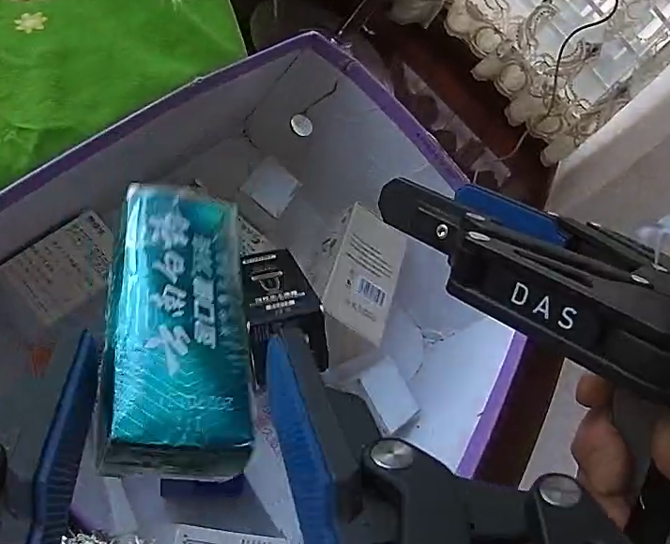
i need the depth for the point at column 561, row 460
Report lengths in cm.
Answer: 109.6
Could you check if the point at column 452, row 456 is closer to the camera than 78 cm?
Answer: yes
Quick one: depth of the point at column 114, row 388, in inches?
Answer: 3.9
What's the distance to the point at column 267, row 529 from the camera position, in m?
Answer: 0.299
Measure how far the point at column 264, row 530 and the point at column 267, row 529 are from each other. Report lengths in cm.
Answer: 0.2
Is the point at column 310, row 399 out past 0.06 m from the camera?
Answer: yes
